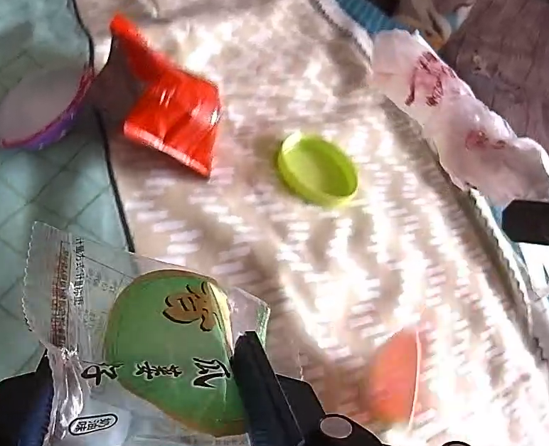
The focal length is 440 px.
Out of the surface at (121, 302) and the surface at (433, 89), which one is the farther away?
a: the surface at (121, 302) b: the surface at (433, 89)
b
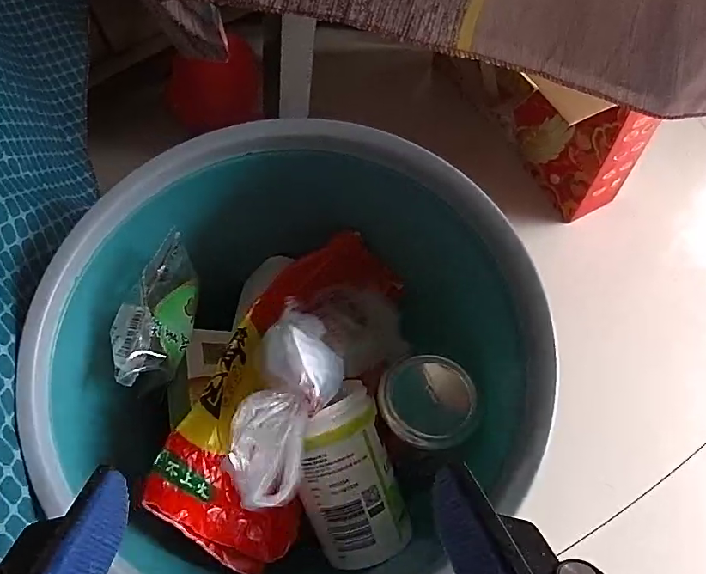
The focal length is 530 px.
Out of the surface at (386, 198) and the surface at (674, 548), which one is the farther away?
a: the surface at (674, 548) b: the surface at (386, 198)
a
